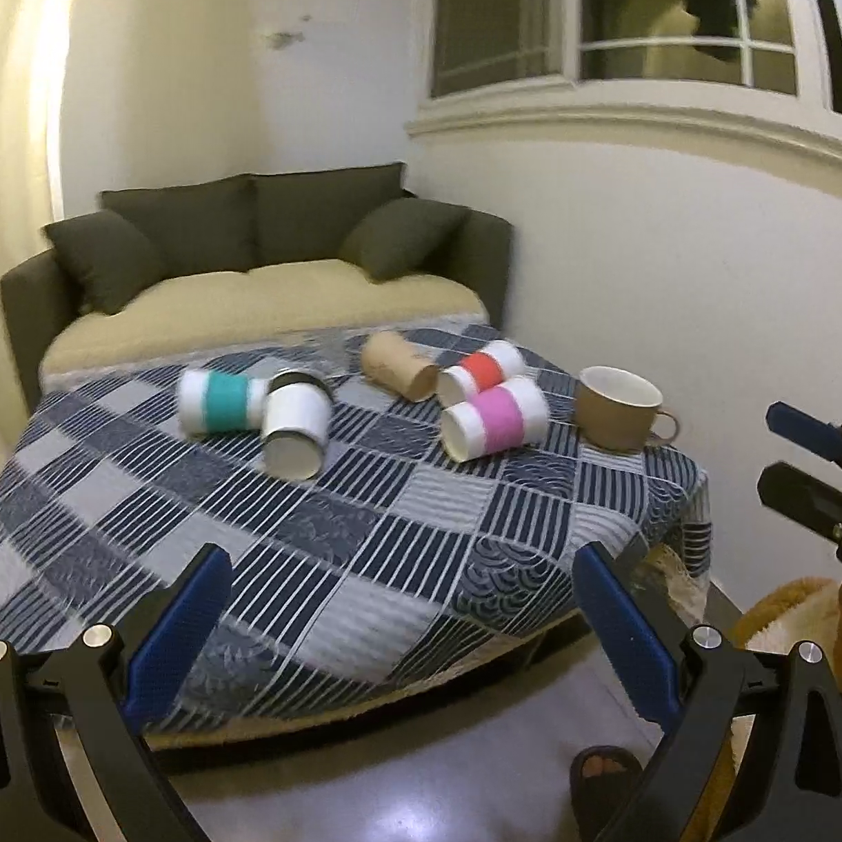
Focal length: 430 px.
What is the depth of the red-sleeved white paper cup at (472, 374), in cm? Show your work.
True span ≈ 11.1 cm
Edges: (437, 391), (519, 352)
Span in pixels = √((519 − 437)² + (391 − 352)²) = 91 px
Distance = focal length × true span / span in pixels = 430 × 11.1 / 91 = 52.5 cm
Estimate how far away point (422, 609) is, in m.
0.275
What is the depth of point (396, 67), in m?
1.212
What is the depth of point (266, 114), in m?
1.164
